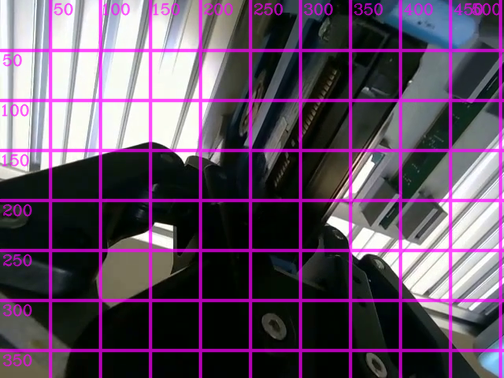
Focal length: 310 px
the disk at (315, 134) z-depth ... 8.3 cm
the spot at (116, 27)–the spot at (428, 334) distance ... 22.9 cm
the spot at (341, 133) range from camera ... 8.0 cm
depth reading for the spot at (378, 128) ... 7.7 cm
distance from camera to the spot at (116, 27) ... 20.0 cm
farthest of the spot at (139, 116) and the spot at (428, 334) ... the spot at (139, 116)
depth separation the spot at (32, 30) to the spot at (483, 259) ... 10.2 cm
